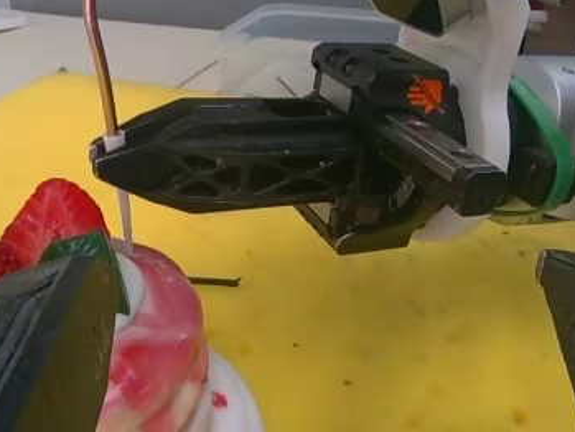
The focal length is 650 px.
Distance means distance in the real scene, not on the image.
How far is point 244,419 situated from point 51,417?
0.165 m

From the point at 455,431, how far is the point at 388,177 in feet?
0.352

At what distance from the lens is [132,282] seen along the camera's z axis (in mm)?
177

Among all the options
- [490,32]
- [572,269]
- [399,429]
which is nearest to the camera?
[572,269]

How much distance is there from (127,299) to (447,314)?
0.165 meters

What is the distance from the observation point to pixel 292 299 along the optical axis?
0.976 feet

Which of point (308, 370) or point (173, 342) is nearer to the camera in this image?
point (173, 342)

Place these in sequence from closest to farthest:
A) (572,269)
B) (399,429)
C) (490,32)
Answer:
1. (572,269)
2. (490,32)
3. (399,429)

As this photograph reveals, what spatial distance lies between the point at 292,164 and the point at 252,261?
148 millimetres

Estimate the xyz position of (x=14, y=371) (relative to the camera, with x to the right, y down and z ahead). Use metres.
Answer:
(-0.027, 0.015, 0.062)

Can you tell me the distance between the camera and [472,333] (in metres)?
0.279

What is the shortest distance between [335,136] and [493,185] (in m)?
0.049

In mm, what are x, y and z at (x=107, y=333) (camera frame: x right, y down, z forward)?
(-27, 18, 95)

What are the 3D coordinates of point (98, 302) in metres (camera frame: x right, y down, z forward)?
(-0.026, 0.012, 0.089)

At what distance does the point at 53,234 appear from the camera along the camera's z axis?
0.556ft

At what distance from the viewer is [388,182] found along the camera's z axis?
0.609ft

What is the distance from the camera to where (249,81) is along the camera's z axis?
21.05 inches

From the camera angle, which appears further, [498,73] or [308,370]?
[308,370]

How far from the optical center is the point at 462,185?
0.494 ft

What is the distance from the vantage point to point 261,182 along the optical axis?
0.183 metres

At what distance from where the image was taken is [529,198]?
0.680 feet

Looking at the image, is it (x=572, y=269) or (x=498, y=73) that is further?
(x=498, y=73)

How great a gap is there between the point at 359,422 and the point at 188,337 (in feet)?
0.288
